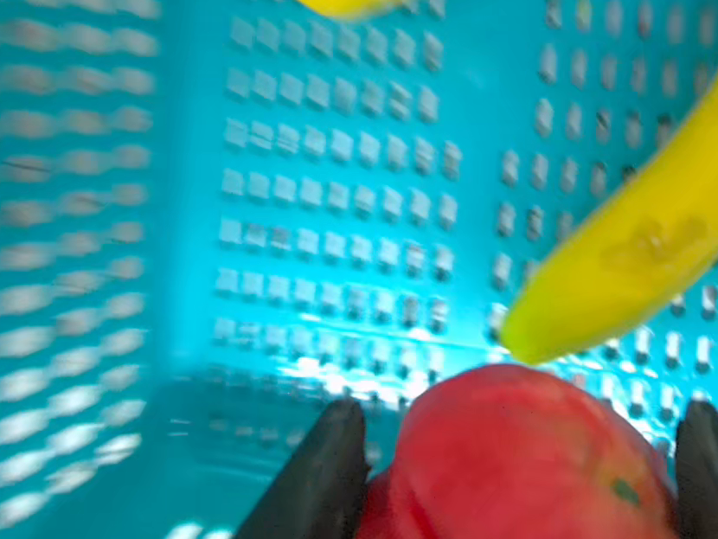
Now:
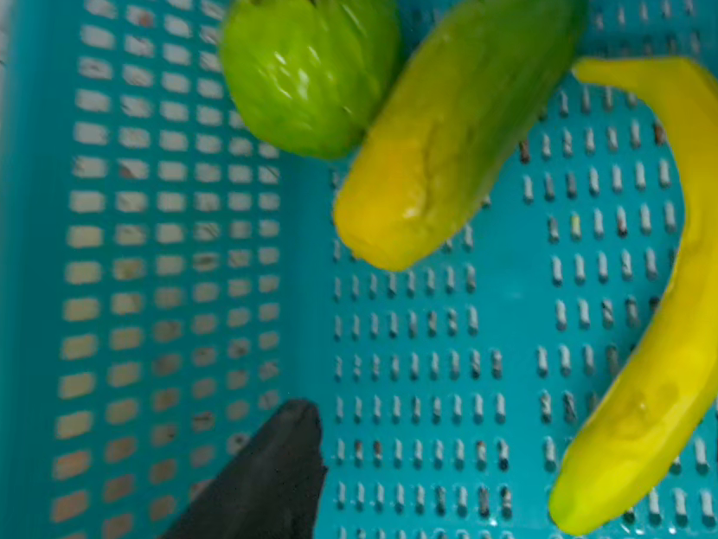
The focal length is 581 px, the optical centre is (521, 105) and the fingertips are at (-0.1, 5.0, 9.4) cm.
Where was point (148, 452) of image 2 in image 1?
out of view
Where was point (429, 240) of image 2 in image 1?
out of view
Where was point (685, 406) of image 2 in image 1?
[707, 248]
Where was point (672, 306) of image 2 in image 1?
[711, 127]
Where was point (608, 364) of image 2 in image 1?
[591, 184]
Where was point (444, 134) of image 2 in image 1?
out of view
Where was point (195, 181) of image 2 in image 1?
out of view
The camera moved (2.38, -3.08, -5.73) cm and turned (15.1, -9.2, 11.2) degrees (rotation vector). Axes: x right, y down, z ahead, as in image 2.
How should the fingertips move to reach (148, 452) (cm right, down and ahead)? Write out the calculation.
Same point in image 1: out of view, so can't triangulate
Depth by eye ≈ 19.5 cm
Right of the camera ≈ -12.6 cm
Down from the camera ≈ 10.9 cm
Offset = (right, down, depth) − fingertips = (-12.6, 10.9, 19.5) − (-0.1, 5.0, 9.4) = (-12.5, 5.9, 10.1) cm
Between the fingers? no
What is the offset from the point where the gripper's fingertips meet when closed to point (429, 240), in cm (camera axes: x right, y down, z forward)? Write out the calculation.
Same point in image 1: out of view, so can't triangulate
Depth by eye ≈ 20.5 cm
Right of the camera ≈ -3.3 cm
Down from the camera ≈ 4.5 cm
Offset = (right, down, depth) − fingertips = (-3.3, 4.5, 20.5) − (-0.1, 5.0, 9.4) = (-3.2, -0.5, 11.1) cm
Between the fingers? no
